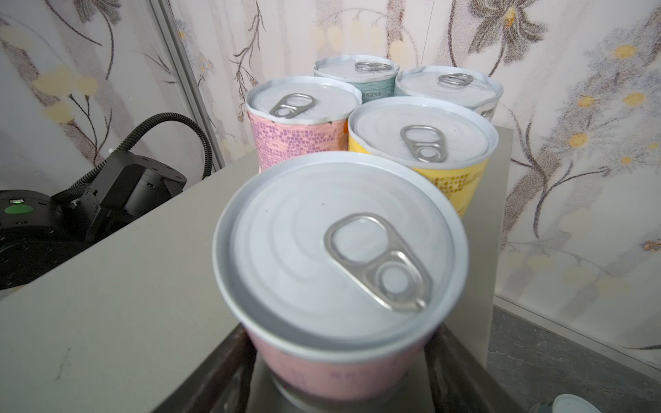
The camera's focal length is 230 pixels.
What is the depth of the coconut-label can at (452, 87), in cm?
16.7
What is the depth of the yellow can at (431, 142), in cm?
12.8
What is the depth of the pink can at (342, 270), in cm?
6.8
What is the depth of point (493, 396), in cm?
6.1
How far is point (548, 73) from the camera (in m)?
0.30
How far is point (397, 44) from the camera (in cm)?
37.0
